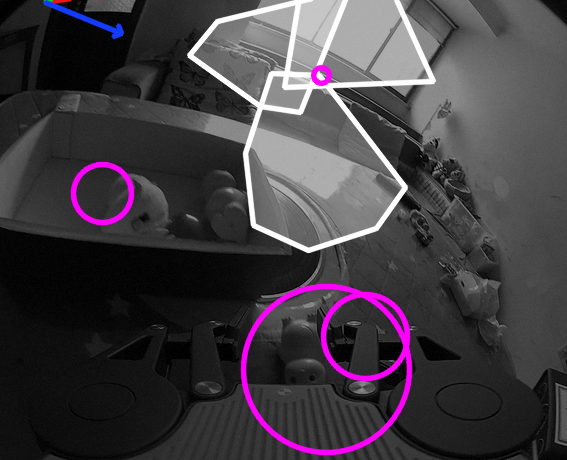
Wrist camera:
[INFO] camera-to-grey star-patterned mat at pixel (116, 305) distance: 7 inches
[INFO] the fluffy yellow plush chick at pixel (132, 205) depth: 8 inches
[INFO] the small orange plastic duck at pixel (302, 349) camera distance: 8 inches
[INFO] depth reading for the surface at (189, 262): 7 inches
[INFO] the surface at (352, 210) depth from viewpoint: 19 inches
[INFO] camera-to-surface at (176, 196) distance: 12 inches
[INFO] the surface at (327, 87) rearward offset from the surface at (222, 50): 32 inches
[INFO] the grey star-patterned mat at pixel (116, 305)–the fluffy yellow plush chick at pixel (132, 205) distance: 3 inches
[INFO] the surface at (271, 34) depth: 71 inches
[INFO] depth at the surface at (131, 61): 50 inches
